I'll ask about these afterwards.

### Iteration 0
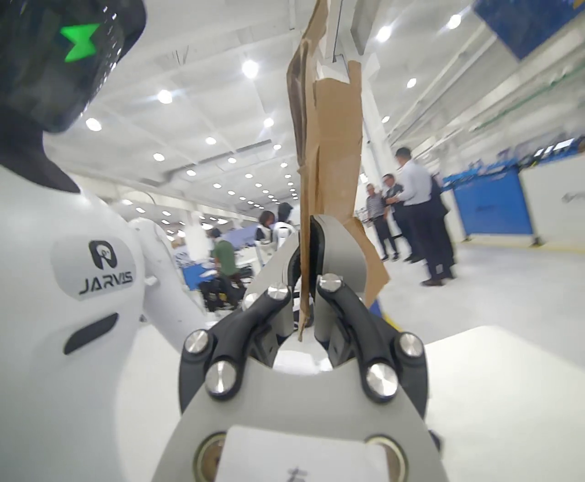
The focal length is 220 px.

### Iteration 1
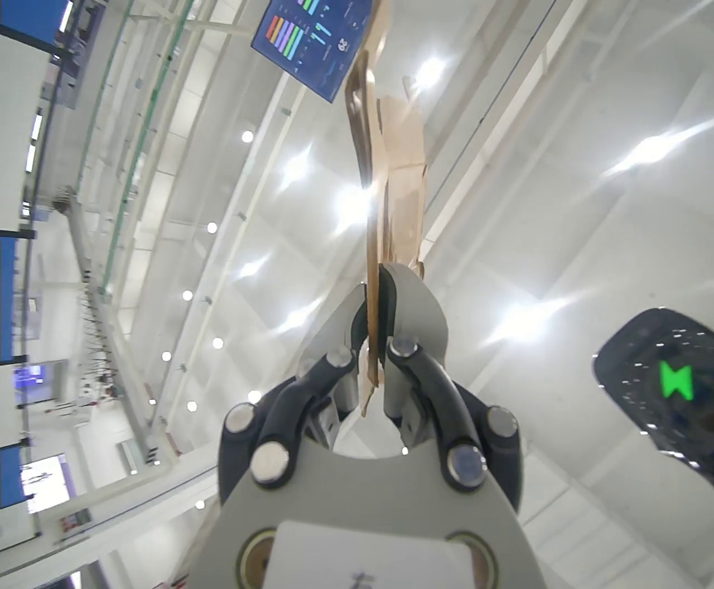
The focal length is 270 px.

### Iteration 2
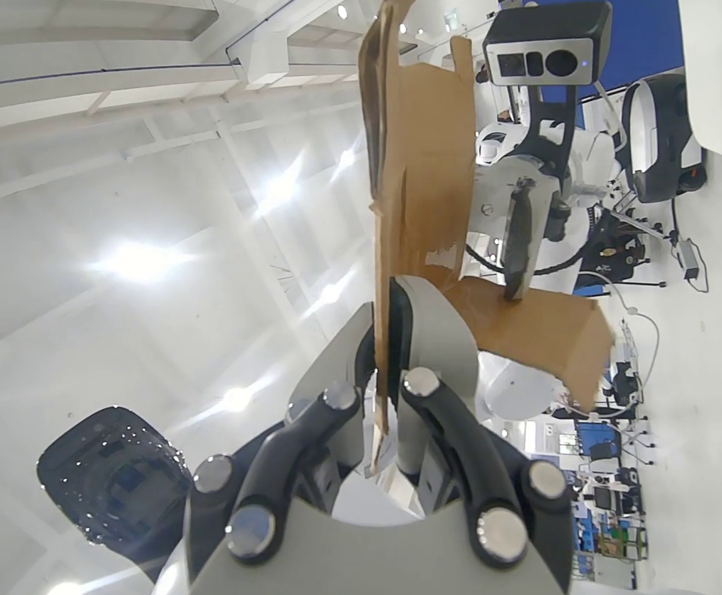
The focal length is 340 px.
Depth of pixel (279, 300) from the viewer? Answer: 5.17m
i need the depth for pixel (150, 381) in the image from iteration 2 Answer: 3.98m
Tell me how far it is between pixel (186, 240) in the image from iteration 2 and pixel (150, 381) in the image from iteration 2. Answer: 1.77m
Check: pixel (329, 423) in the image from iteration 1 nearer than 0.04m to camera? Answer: no
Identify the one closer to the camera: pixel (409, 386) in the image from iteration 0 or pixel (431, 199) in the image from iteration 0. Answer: pixel (409, 386) in the image from iteration 0
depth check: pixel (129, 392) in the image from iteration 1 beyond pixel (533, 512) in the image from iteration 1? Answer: yes
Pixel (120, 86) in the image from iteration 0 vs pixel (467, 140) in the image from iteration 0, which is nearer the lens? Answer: pixel (120, 86) in the image from iteration 0
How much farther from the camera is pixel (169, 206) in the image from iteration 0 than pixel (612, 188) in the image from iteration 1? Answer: 2.76m
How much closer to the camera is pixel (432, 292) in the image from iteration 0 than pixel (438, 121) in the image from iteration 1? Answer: 1.72m
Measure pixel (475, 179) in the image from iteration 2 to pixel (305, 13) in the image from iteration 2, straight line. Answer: 5.44m
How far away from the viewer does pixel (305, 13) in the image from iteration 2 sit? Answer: 4.31m
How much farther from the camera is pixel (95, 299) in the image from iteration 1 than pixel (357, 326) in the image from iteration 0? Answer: 4.87m
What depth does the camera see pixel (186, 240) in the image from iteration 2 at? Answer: 4.37m
